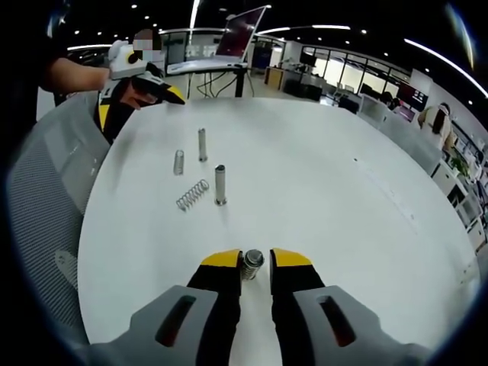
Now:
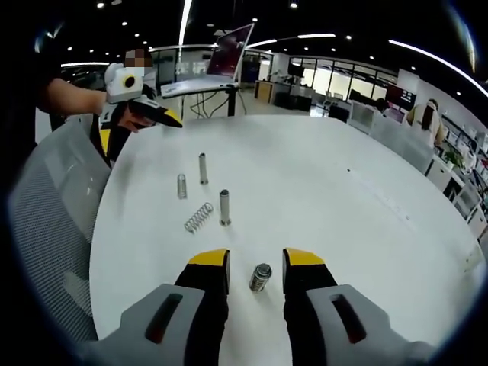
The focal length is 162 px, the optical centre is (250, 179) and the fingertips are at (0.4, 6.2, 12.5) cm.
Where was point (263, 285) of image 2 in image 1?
[254, 273]
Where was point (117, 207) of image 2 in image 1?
[113, 180]
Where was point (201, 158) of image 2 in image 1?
[201, 134]
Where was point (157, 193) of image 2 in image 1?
[153, 168]
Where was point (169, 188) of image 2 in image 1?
[166, 164]
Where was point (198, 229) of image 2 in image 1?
[190, 207]
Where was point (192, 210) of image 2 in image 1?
[186, 187]
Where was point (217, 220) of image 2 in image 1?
[212, 199]
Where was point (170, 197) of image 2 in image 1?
[166, 172]
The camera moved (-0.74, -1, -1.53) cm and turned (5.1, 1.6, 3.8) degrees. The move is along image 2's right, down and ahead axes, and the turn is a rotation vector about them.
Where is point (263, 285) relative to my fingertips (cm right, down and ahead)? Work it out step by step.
Match in image 1: (254, 273)
Lens distortion: too large to triangulate
Estimated depth ≈ 13.5 cm
Right of the camera ≈ 1.2 cm
Down from the camera ≈ 10.6 cm
Offset = (right, down, depth) − fingertips = (1.2, 10.6, 13.5) − (0.4, 6.2, 12.5) = (0.8, 4.4, 1.0) cm
Is that point where the fingertips would close? no
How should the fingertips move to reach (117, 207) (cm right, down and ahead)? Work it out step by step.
Match in image 1: (113, 180)
Lens distortion: too large to triangulate
Estimated depth ≈ 21.1 cm
Right of the camera ≈ -23.6 cm
Down from the camera ≈ 4.9 cm
Offset = (right, down, depth) − fingertips = (-23.6, 4.9, 21.1) − (0.4, 6.2, 12.5) = (-24.0, -1.3, 8.6) cm
Is that point where the fingertips would close? no
